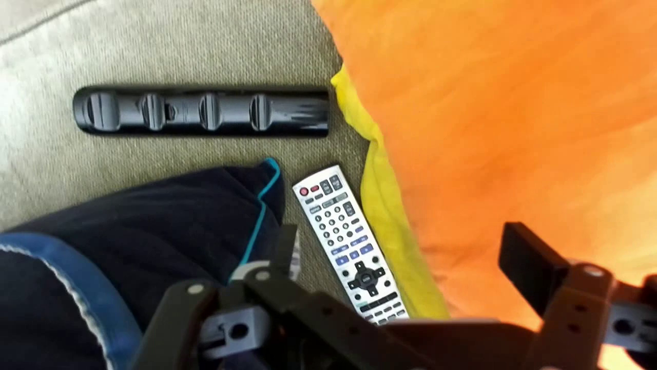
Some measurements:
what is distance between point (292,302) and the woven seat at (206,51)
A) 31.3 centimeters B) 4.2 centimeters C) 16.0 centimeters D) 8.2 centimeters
A
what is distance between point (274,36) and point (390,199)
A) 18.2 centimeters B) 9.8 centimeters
A
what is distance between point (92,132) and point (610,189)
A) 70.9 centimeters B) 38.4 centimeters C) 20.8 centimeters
B
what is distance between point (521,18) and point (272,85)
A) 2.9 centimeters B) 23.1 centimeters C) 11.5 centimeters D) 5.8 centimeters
B
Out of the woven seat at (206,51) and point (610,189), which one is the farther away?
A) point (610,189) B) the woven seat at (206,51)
B
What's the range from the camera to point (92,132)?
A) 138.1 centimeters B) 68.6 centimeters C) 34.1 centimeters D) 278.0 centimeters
C
